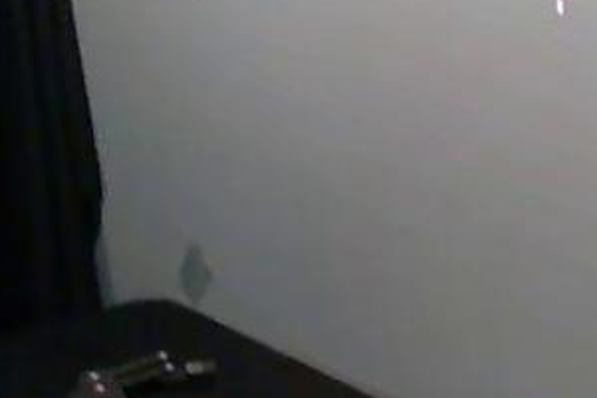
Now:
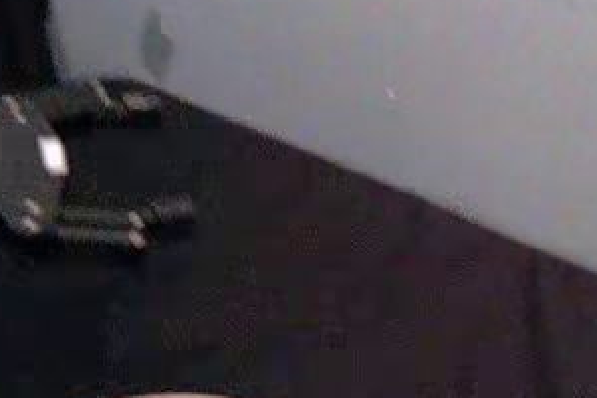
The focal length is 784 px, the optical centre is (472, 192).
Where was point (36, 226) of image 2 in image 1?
out of view
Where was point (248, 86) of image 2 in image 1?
[279, 314]
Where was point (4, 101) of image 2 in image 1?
[88, 375]
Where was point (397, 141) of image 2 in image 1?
[413, 372]
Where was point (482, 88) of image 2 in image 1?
[488, 330]
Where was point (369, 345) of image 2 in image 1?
out of view
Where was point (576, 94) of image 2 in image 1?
[569, 340]
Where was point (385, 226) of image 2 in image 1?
out of view
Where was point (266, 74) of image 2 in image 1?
[296, 305]
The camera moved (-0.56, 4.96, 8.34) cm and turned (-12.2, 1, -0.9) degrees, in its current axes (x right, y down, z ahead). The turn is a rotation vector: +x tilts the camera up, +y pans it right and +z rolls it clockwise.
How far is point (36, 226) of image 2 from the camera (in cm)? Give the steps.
Same point in image 1: out of view, so can't triangulate
Depth by eye ≈ 32.8 cm
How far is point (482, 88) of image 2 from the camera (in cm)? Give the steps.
Same point in image 1: (488, 330)
Lens distortion: small
Corrected for the turn = (488, 330) rotated by (12.2, -1, 0.9) degrees = (473, 162)
Shift in y = 162 - 88 = 74 px
Pixels from centre = 162 - 192 = -30 px
Depth = (focal length × move down - pixels from centre × move ahead) / shift = (784 × 4.96 - (-30) × 8.34) / 74 = (3888.64 - (-250.2)) / 74 = 4138.84 / 74 = 55.9 cm
